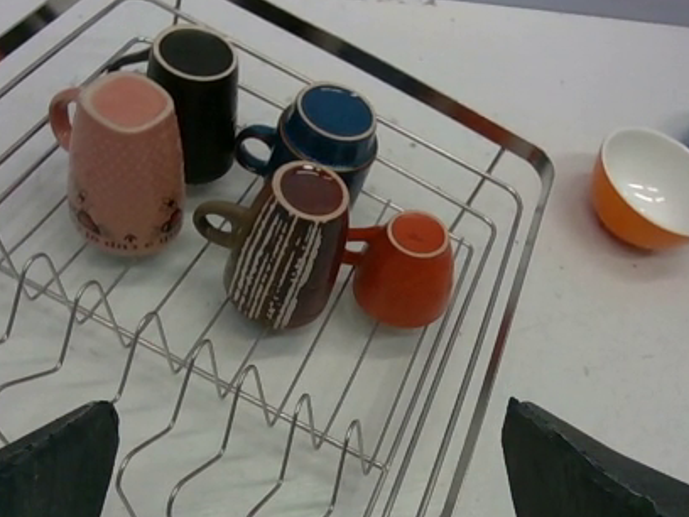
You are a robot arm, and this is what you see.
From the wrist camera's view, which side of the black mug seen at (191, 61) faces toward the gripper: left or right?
right
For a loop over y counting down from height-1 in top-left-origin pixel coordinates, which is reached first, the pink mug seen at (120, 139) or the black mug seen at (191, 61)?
the pink mug
